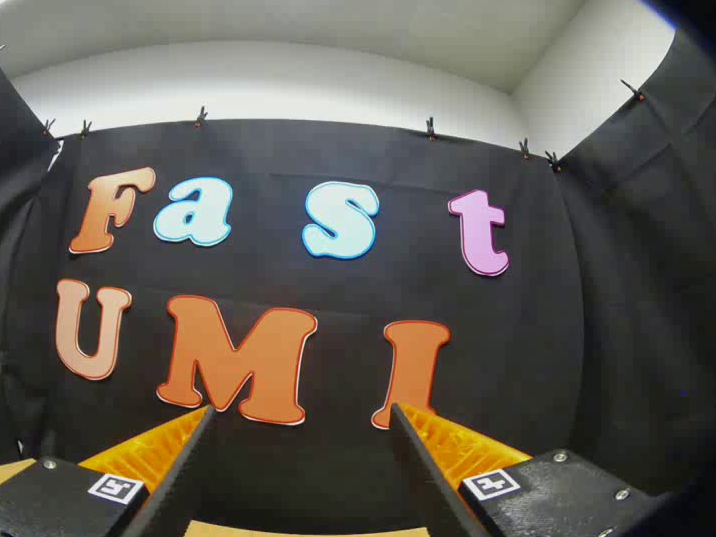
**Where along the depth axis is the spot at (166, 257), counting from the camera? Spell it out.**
Seventy-three centimetres

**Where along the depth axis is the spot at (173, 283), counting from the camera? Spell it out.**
Seventy centimetres

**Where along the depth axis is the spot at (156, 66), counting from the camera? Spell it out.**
One hundred forty-nine centimetres

